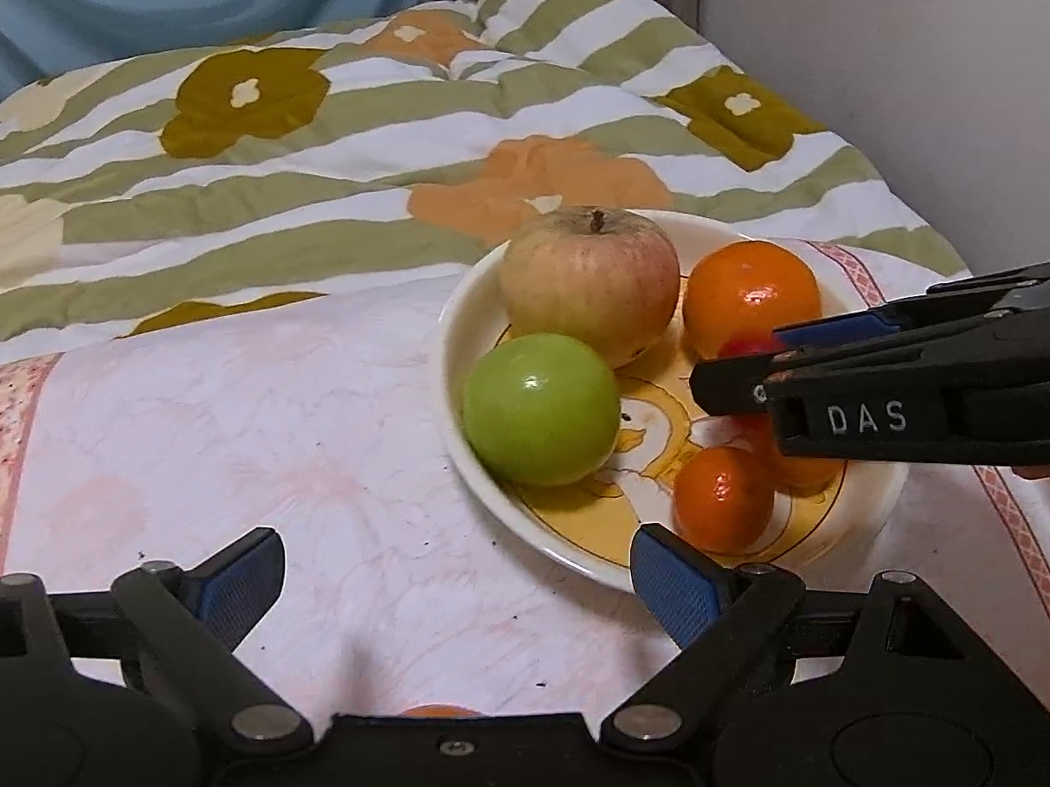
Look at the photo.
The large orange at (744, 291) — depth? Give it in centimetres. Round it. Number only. 24
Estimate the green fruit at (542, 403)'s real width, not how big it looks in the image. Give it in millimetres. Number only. 55
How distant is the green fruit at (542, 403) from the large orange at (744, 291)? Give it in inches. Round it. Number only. 4
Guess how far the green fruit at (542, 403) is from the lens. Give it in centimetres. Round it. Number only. 21
